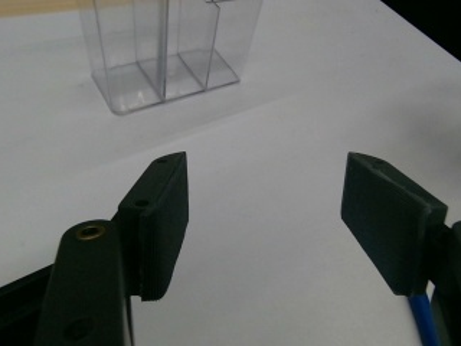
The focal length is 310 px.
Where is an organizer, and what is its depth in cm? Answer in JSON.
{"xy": [167, 46], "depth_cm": 22.8}
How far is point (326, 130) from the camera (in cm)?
30.0
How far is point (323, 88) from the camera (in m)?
0.34
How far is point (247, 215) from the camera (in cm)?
22.9
